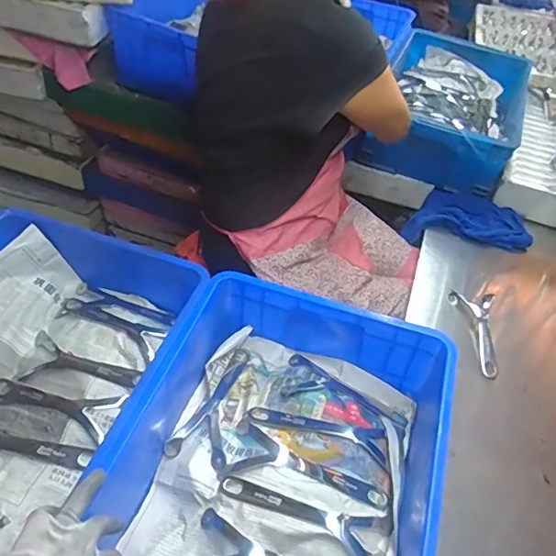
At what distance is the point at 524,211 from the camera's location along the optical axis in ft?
3.824

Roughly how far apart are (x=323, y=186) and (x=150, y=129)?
0.739 meters

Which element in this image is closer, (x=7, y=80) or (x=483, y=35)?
(x=7, y=80)

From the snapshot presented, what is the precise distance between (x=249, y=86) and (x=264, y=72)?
3.7 cm

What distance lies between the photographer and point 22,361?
0.727m

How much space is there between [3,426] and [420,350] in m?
0.559

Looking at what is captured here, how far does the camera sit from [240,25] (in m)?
0.781

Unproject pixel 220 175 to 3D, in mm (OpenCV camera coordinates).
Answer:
(-101, -179, 901)

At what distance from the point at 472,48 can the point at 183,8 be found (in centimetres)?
83.0

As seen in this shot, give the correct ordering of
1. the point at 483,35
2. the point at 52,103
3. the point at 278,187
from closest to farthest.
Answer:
the point at 278,187, the point at 52,103, the point at 483,35

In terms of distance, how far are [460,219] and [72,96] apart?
1086mm

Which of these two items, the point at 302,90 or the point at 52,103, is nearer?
the point at 302,90

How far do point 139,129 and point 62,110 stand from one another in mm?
230

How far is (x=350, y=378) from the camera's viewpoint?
2.530 ft

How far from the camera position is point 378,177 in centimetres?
126.8

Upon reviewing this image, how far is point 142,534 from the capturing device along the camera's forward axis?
2.072 ft

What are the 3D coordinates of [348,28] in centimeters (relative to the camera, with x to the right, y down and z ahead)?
(10.1, -35.8, 73.8)

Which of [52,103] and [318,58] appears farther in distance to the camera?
[52,103]

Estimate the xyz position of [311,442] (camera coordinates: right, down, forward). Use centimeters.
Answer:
(4.5, 22.2, 69.2)

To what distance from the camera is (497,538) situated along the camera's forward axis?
72.3cm

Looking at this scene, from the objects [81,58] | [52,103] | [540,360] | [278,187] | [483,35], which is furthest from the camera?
[483,35]

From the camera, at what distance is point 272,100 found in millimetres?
787

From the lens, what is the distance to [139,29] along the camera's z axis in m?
1.276
